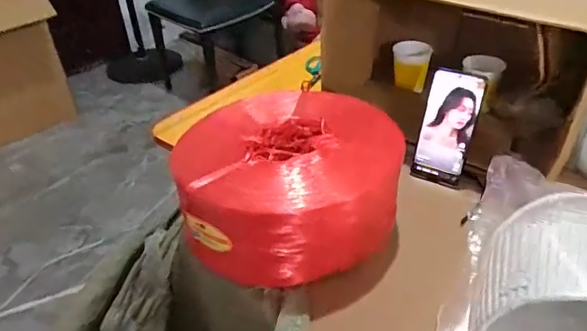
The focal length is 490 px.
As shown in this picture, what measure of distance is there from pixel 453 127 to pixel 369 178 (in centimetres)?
22.8

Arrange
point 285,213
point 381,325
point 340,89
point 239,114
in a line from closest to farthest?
point 285,213 → point 239,114 → point 381,325 → point 340,89

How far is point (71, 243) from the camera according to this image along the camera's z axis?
5.263 feet

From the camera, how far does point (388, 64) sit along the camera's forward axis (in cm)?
100.9

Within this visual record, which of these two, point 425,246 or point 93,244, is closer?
point 425,246

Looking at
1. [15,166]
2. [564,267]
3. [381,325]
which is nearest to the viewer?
[564,267]

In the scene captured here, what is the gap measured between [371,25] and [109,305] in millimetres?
674

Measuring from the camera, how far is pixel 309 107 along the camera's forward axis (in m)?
0.67

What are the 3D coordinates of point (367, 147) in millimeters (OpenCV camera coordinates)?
(85, -20, 565)

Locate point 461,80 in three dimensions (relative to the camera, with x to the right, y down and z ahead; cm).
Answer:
(24.0, -12.1, 70.2)

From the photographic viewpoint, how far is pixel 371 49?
3.200 ft

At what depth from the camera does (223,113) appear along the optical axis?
670mm

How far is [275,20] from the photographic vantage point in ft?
8.20

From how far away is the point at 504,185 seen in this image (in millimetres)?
444

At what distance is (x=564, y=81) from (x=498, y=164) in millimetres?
422

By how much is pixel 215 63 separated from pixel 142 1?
2.364 feet

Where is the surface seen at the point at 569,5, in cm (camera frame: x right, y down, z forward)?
(36.6, -21.2, 65.1)

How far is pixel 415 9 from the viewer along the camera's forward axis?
96.2cm

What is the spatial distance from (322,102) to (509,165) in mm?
271

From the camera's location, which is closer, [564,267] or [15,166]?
[564,267]

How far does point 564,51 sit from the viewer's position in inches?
29.62

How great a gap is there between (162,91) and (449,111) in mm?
2225
